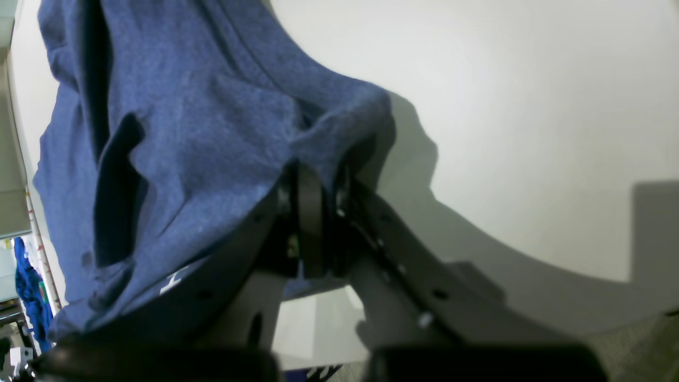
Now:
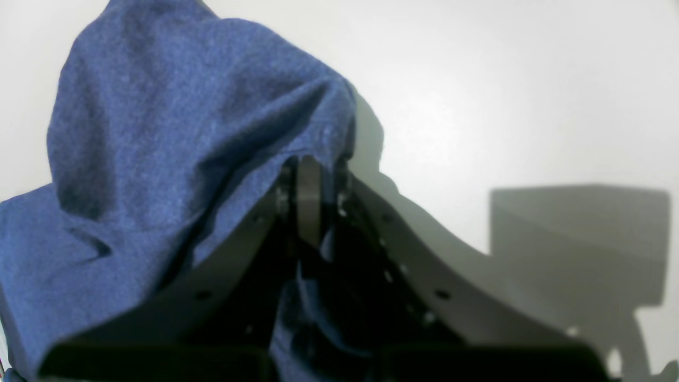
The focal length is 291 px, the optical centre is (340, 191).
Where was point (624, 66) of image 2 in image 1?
out of view
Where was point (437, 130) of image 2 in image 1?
out of view
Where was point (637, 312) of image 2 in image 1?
out of view
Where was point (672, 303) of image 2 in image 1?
out of view
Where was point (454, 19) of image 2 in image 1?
out of view
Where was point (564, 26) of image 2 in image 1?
out of view
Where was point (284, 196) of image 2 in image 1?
on the gripper
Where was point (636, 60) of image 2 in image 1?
out of view
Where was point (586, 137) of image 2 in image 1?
out of view
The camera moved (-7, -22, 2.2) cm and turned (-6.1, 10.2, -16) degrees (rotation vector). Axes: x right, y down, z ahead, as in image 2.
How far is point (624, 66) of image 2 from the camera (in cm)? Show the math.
In image 1: out of view, so can't triangulate
Depth by eye ≈ 8.4 cm
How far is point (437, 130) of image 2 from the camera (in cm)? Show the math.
In image 1: out of view, so can't triangulate
Depth by eye ≈ 10.9 cm
